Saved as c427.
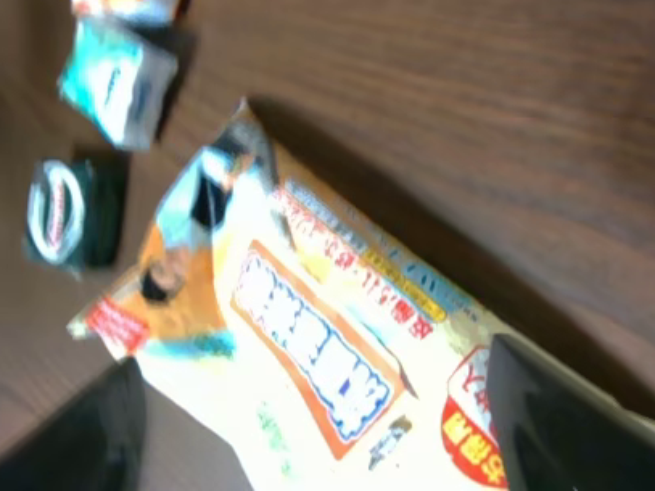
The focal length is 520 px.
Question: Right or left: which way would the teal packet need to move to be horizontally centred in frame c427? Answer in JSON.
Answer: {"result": "right"}

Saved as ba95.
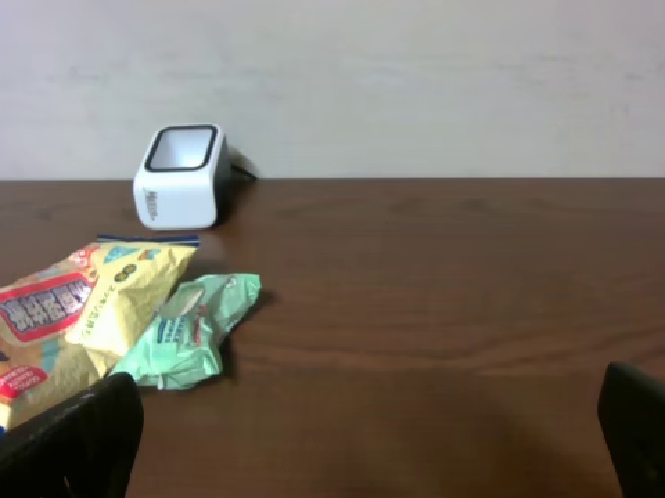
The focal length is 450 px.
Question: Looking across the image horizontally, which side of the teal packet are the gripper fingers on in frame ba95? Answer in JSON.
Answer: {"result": "right"}

